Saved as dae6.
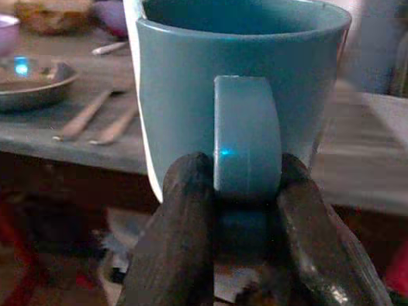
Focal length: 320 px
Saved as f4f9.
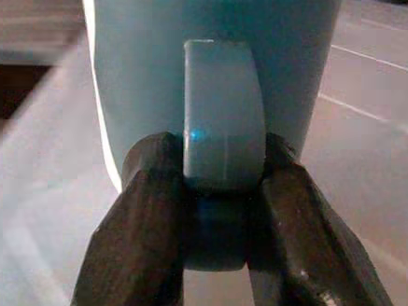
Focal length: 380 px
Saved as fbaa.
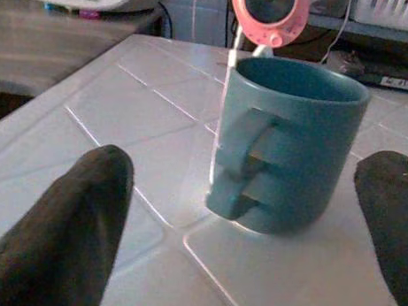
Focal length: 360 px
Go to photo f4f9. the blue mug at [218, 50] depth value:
0.08 metres
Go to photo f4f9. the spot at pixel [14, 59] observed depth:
0.33 metres
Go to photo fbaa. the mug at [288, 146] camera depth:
0.18 metres
